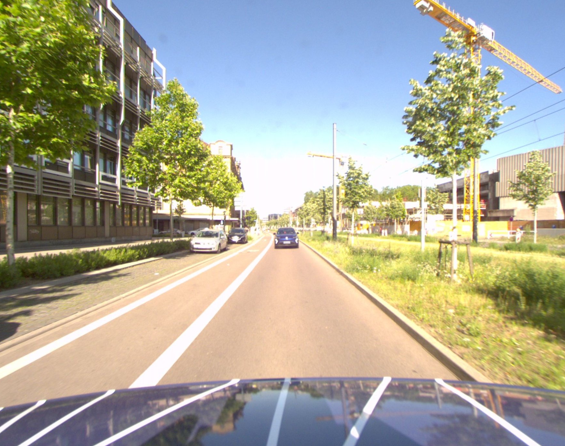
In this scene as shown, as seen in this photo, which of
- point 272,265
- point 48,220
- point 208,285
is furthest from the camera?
point 48,220

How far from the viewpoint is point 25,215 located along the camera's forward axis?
17637 mm

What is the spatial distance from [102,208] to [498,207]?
8171 cm

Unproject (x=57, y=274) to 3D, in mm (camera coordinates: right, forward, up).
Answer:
(-6525, 8670, -1503)

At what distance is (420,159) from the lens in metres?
7.13

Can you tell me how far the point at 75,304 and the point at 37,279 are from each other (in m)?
2.60

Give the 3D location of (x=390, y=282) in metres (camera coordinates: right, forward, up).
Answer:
(2.81, 7.46, -1.53)

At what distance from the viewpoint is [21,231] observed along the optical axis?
57.2 ft

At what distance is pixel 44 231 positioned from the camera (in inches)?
749

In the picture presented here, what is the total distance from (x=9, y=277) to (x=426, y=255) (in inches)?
503

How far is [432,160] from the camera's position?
718 centimetres

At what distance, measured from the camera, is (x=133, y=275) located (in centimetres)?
1021

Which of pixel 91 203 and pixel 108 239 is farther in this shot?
pixel 108 239

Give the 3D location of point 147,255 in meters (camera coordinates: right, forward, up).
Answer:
(-6.34, 14.03, -1.53)

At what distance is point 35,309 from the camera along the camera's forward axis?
243 inches

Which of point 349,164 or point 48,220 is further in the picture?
point 48,220

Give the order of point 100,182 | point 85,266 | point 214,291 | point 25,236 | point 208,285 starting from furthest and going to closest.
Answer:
point 100,182, point 25,236, point 85,266, point 208,285, point 214,291

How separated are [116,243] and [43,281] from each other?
18.4 meters

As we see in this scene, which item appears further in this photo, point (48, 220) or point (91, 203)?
point (91, 203)

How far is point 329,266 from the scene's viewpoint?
38.5 feet

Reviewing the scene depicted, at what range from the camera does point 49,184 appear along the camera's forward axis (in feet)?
63.8

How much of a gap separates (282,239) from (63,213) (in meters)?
15.4

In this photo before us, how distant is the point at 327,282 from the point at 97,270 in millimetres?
8070
